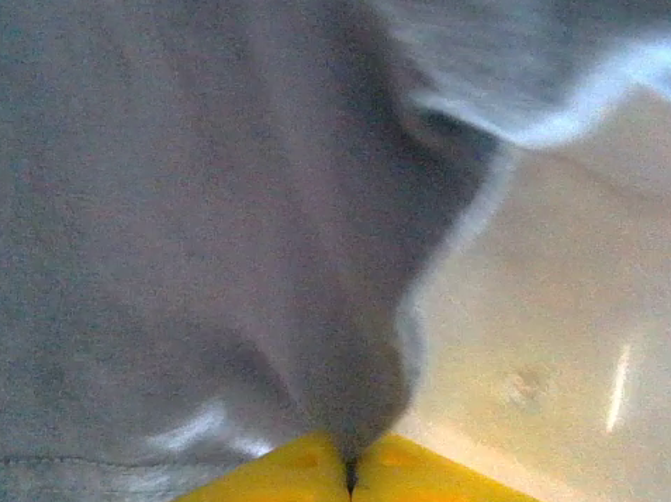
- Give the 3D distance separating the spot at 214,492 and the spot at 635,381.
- Close to 2.1 in.
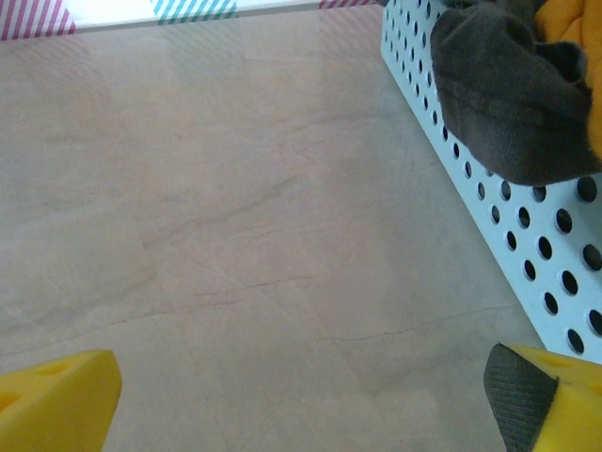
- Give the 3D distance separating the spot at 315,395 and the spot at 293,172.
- Close to 5.1 in.
